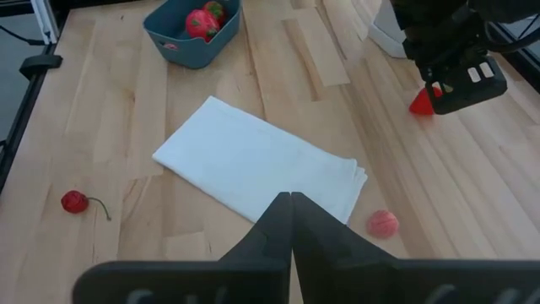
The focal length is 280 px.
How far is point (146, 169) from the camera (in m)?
0.337
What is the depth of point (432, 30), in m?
0.254
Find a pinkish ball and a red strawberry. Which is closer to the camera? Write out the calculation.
Pinkish ball: at (383, 223), depth ≈ 27.4 cm
Red strawberry: at (422, 102), depth ≈ 35.4 cm
Comparison: 27.4 < 35.4
Answer: pinkish ball
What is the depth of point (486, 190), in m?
0.310
